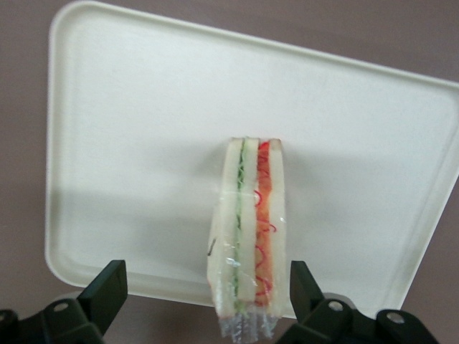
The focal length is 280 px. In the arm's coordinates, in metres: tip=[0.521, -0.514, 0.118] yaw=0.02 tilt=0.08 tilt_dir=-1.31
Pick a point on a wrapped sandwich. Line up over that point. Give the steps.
Wrapped sandwich: at (247, 229)
Going straight down, the gripper lands at: (214, 217)
Gap right in the picture ≈ 0.025 m
Gap up in the picture ≈ 0.001 m
Picture right, in the arm's axes = (cos(yaw), sin(yaw)) = (cos(0.02), sin(0.02)) = (1.000, 0.020)
Picture up, in the arm's axes = (-sin(yaw), cos(yaw)) = (-0.020, 1.000)
Move = gap right · picture right + gap up · picture up = 0.025 · (1.000, 0.020) + 0.001 · (-0.020, 1.000) = (0.025, 0.002) m
Target = tip + move = (0.521, -0.514) + (0.025, 0.002) = (0.546, -0.512) m
Distance to move = √(0.025² + 0.002²) = 0.025 m
Lined up already (within 0.02 m)? 0.025 ≥ 0.02, so no
